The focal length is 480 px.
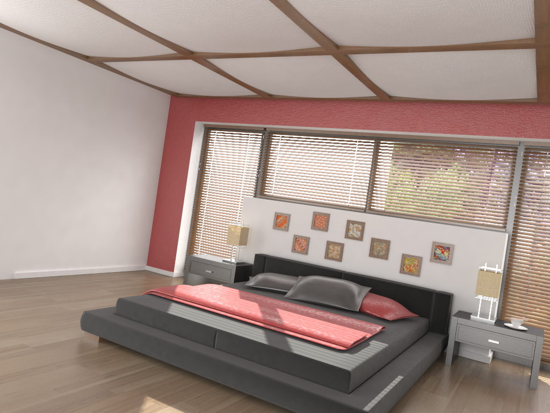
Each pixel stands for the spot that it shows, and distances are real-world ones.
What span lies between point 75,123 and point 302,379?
404 centimetres

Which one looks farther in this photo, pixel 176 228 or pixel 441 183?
pixel 176 228

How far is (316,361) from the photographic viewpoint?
2729mm

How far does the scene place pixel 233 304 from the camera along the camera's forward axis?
3612mm

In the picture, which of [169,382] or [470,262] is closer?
[169,382]

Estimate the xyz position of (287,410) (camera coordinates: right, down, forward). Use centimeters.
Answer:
(7, 117, 274)

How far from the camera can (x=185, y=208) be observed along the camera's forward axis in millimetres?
6403

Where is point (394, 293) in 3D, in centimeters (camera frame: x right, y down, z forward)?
(116, 84, 463)

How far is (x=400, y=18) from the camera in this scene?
8.95ft

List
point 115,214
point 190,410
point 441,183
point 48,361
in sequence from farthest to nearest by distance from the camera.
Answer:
1. point 115,214
2. point 441,183
3. point 48,361
4. point 190,410

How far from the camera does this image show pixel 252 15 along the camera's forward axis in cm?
308

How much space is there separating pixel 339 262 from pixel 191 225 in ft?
7.61

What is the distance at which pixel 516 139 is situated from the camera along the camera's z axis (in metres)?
4.52

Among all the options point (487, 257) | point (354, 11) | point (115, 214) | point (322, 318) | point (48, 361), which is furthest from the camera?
point (115, 214)

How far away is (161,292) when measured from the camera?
12.3ft

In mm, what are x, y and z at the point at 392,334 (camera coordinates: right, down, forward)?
(889, 970, 3608)

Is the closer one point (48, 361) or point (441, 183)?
point (48, 361)

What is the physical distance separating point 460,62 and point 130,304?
2942 millimetres

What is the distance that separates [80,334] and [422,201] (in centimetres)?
350

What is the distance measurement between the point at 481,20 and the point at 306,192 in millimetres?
3214

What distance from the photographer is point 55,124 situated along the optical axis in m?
5.14

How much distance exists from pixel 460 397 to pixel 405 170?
8.16 feet

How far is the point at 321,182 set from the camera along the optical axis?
18.3 ft
